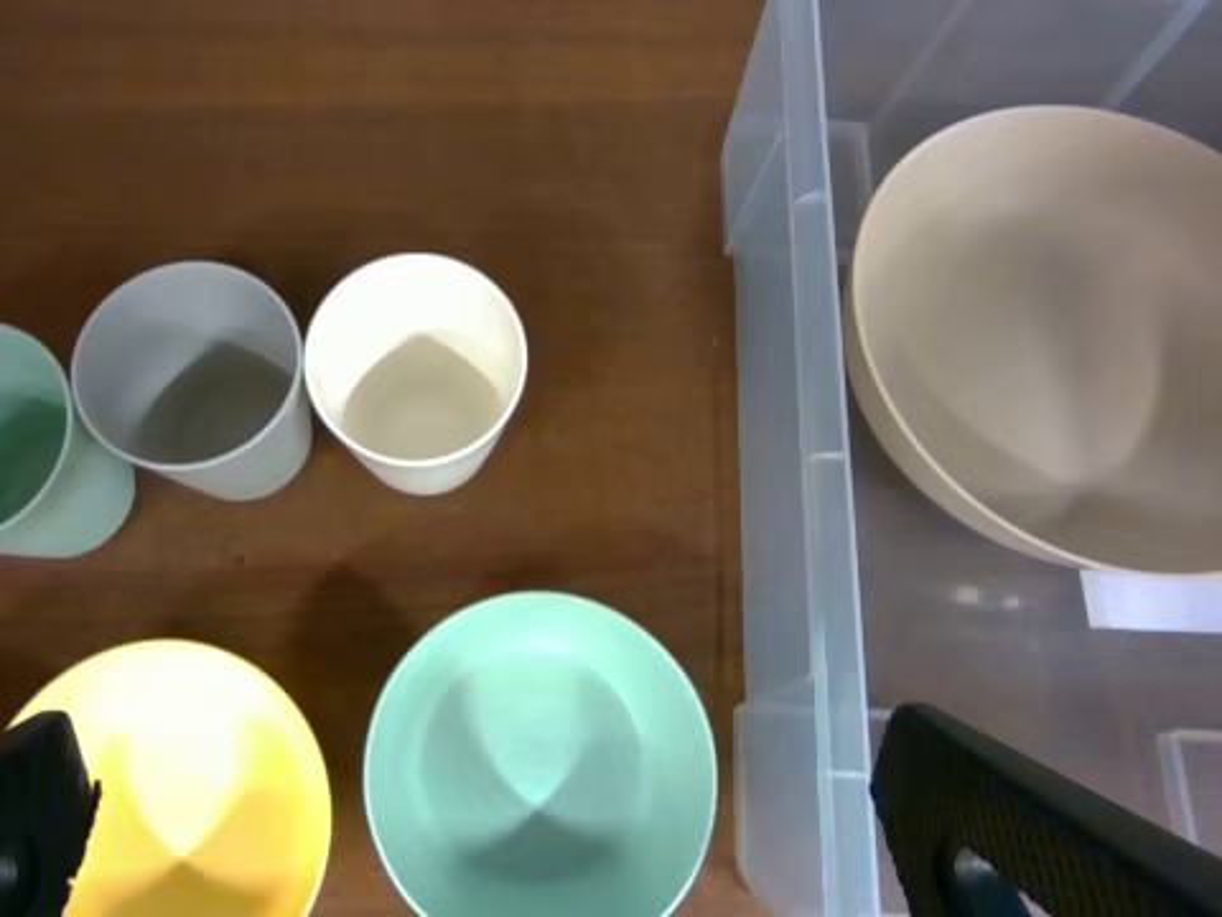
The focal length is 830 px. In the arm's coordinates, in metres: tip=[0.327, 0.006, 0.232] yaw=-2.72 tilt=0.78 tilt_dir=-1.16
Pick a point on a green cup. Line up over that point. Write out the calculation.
Green cup: pixel (543, 742)
Going straight down, the gripper lands at: (480, 741)
Gap right in the picture ≈ 0.025 m
Gap up in the picture ≈ 0.000 m
Picture right, in the arm's axes = (cos(yaw), sin(yaw)) = (cos(-2.72), sin(-2.72)) = (-0.912, -0.409)
Picture up, in the arm's axes = (-sin(yaw), cos(yaw)) = (0.409, -0.912)
Move = gap right * picture right + gap up * picture up = 0.025 * (-0.912, -0.409) + 0.000 * (0.409, -0.912) = (-0.023, -0.010) m
Target = tip + move = (0.327, 0.006) + (-0.023, -0.010) = (0.304, -0.004) m
Length of the move = sqrt((-0.023)^2 + (-0.010)^2) = 0.025 m
Lined up before moving (within 0.02 m)? 0.025 >= 0.02, so no
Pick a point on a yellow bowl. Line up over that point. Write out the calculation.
Yellow bowl: pixel (210, 849)
Going straight down, the gripper lands at: (480, 741)
Gap right in the picture ≈ -0.101 m
Gap up in the picture ≈ -0.040 m
Picture right, in the arm's axes = (cos(yaw), sin(yaw)) = (cos(-2.72), sin(-2.72)) = (-0.912, -0.409)
Picture up, in the arm's axes = (-sin(yaw), cos(yaw)) = (0.409, -0.912)
Move = gap right * picture right + gap up * picture up = -0.101 * (-0.912, -0.409) + (-0.040) * (0.409, -0.912) = (0.076, 0.078) m
Target = tip + move = (0.327, 0.006) + (0.076, 0.078) = (0.403, 0.084) m
Length of the move = sqrt(0.076^2 + 0.078^2) = 0.109 m
Lined up before moving (within 0.02 m)? 0.109 >= 0.02, so no
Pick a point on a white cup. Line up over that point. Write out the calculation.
White cup: pixel (418, 345)
Going straight down, the gripper lands at: (480, 741)
Gap right in the picture ≈ -0.027 m
Gap up in the picture ≈ 0.157 m
Picture right, in the arm's axes = (cos(yaw), sin(yaw)) = (cos(-2.72), sin(-2.72)) = (-0.912, -0.409)
Picture up, in the arm's axes = (-sin(yaw), cos(yaw)) = (0.409, -0.912)
Move = gap right * picture right + gap up * picture up = -0.027 * (-0.912, -0.409) + 0.157 * (0.409, -0.912) = (0.089, -0.132) m
Target = tip + move = (0.327, 0.006) + (0.089, -0.132) = (0.416, -0.126) m
Length of the move = sqrt(0.089^2 + (-0.132)^2) = 0.159 m
Lined up before moving (within 0.02 m)? 0.159 >= 0.02, so no
